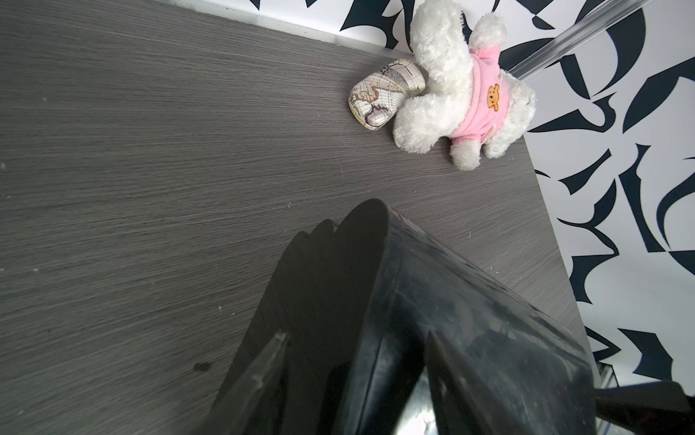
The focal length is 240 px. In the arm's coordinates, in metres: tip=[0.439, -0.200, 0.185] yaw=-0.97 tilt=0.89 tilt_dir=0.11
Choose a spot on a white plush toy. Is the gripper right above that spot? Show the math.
White plush toy: at (476, 106)
Spot straight below the gripper: (354, 346)
Offset right in the image ~ 0.277 m
Offset up in the image ~ 0.275 m
Image right, in the arm's axes = (cos(yaw), sin(yaw)) = (cos(-0.97), sin(-0.97)) = (0.565, -0.825)
Image up, in the arm's axes = (-sin(yaw), cos(yaw)) = (0.825, 0.565)
Move = offset right * image right + offset up * image up = 0.277 * (0.565, -0.825) + 0.275 * (0.825, 0.565) = (0.383, -0.073) m
Goal = tip + move = (0.439, -0.200) + (0.383, -0.073) = (0.822, -0.273) m
Length of the move = sqrt(0.383**2 + (-0.073)**2) = 0.390 m
Lined up (within 0.02 m)? 0.390 >= 0.02, so no
